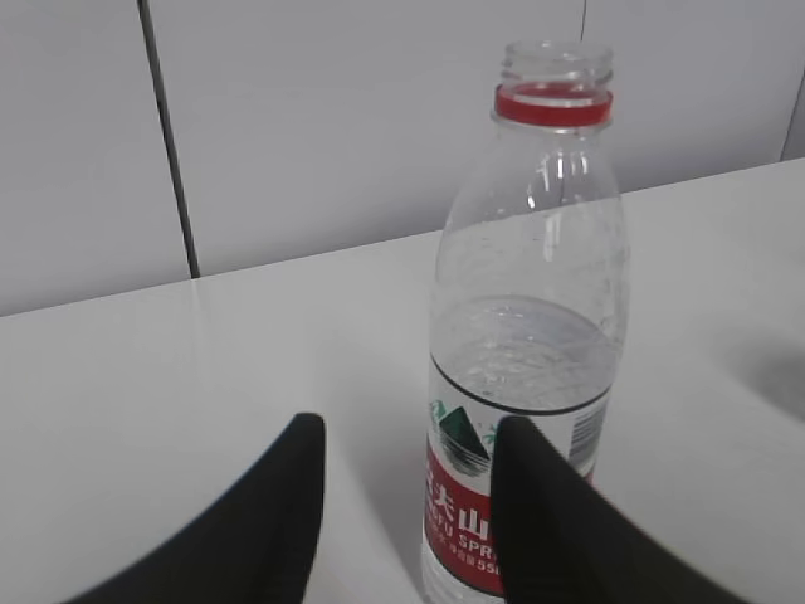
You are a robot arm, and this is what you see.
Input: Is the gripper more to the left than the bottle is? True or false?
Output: true
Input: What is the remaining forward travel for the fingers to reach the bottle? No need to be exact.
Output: 6 centimeters
